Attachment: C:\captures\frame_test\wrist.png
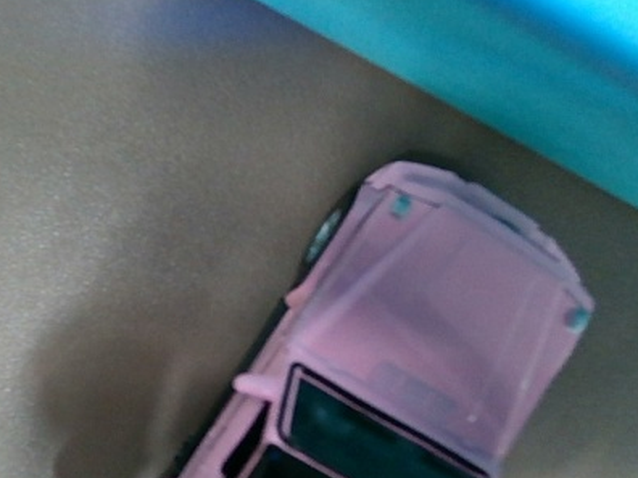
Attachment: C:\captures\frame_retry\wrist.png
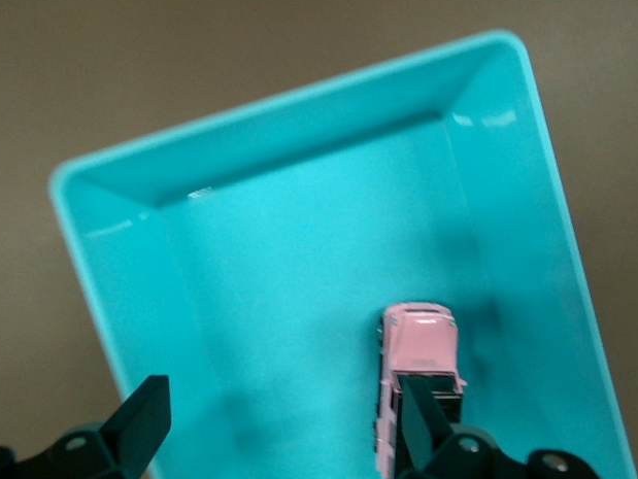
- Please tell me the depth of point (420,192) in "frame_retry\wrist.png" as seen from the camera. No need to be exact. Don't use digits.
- two hundred ninety-three millimetres
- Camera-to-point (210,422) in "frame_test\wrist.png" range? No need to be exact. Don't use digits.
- one hundred thirty-nine millimetres
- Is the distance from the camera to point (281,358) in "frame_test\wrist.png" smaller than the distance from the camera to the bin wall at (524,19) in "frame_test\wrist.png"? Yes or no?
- no
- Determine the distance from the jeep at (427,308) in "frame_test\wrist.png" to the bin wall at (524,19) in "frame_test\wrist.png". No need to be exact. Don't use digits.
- fifty-nine millimetres
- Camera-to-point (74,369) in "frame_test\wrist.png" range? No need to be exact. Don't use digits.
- one hundred thirty-nine millimetres
